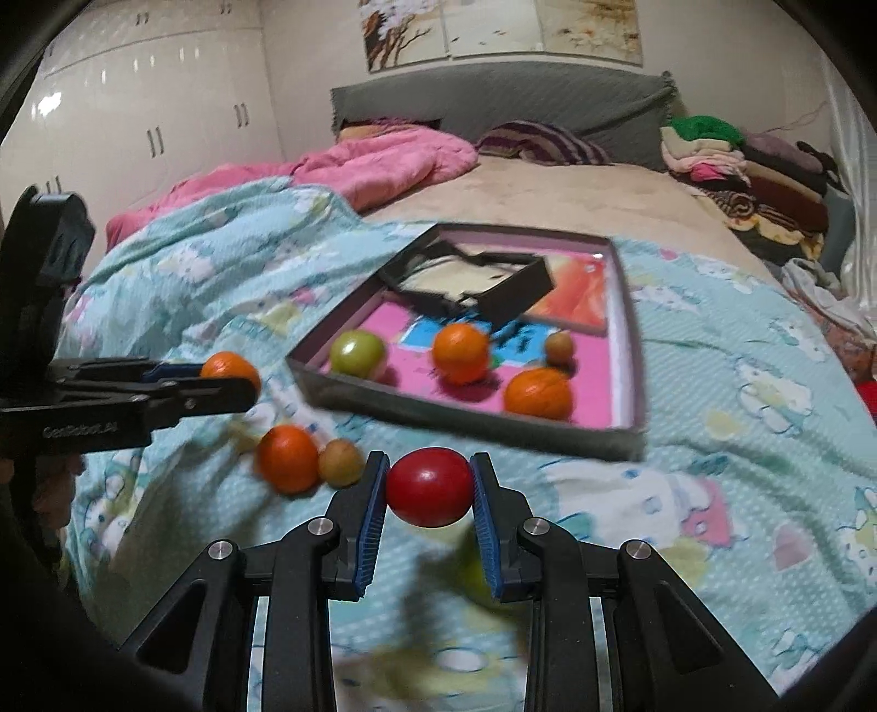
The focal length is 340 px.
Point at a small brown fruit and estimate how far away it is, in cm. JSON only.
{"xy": [559, 346], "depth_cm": 21.8}
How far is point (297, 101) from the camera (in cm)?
189.5
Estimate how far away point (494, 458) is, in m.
0.166
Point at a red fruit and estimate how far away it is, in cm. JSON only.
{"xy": [430, 486], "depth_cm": 10.0}
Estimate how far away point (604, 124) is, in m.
1.267
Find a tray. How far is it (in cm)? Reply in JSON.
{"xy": [472, 414], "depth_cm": 16.8}
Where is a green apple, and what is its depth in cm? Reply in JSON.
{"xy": [358, 352], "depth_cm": 20.4}
